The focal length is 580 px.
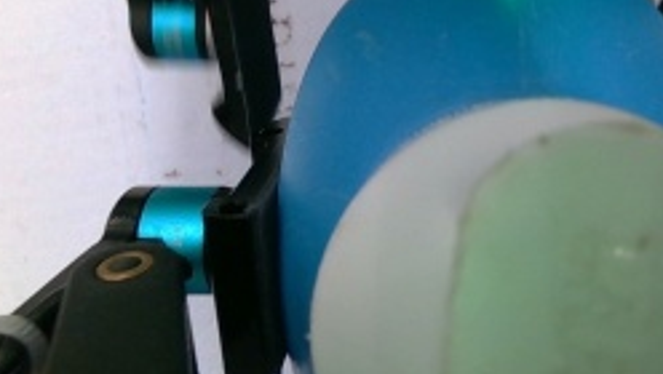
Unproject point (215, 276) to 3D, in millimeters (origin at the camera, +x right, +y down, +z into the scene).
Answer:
(-16, 13, 89)

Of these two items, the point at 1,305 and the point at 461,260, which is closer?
the point at 461,260

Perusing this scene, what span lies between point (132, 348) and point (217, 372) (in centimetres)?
25.8

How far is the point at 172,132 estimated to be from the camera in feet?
0.978

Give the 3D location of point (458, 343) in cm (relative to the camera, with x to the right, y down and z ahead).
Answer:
(1.3, 1.5, 5.7)

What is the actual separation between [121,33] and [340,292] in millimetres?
265

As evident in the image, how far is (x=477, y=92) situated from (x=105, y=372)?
0.168 feet

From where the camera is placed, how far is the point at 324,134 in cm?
8.2

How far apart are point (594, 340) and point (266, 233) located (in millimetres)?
49

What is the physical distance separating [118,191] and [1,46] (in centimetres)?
9.0

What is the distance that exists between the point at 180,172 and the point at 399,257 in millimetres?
252

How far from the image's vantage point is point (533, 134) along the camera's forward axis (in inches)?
2.21

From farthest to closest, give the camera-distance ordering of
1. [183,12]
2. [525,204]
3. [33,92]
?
[33,92]
[183,12]
[525,204]

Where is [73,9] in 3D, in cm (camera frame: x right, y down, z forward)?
(-12.3, -8.7, 29.7)

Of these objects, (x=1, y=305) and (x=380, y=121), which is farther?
(x=1, y=305)

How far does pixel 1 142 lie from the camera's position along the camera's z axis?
12.20 inches

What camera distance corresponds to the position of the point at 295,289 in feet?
0.286

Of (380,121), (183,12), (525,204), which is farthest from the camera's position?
(183,12)

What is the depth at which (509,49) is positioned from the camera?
7.3 cm

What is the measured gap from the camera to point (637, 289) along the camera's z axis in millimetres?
55

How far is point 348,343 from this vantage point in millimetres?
66

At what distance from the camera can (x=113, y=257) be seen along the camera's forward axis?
0.082 metres

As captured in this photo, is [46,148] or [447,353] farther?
[46,148]
